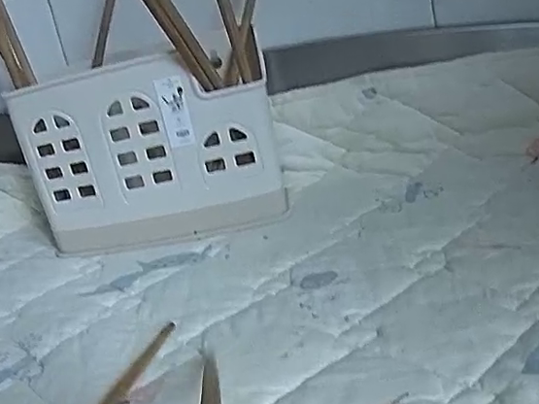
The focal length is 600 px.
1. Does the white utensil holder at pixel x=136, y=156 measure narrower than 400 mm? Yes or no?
Yes
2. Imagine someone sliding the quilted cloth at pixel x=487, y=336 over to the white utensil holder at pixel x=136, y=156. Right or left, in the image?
Left
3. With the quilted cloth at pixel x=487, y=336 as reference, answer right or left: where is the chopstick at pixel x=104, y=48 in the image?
Left
